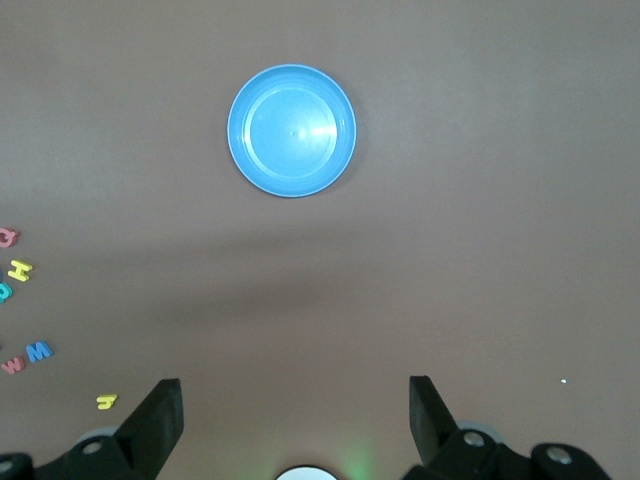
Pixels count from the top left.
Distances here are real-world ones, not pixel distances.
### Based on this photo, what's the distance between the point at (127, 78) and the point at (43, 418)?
648 millimetres.

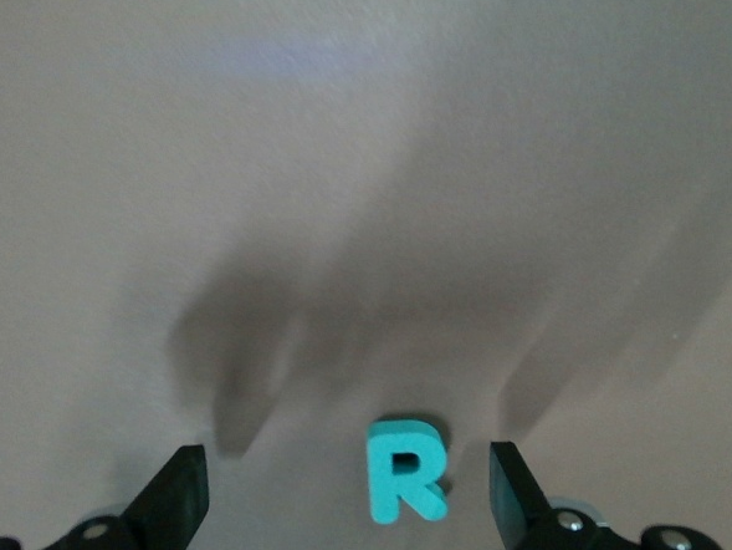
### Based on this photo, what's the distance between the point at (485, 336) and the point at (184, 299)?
94 millimetres.

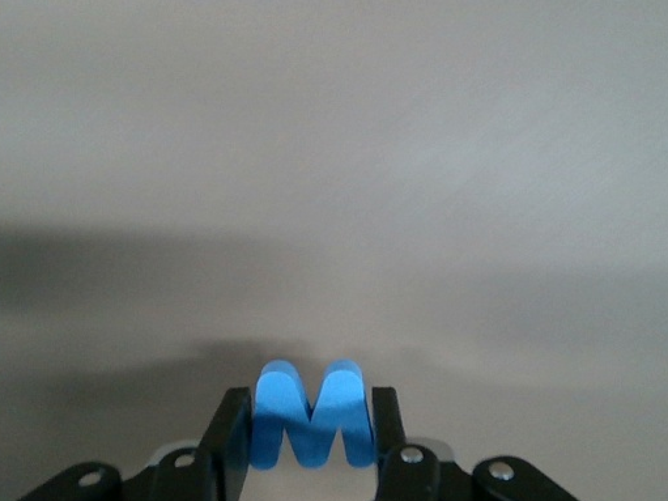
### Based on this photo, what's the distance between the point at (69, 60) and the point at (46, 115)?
23 millimetres.

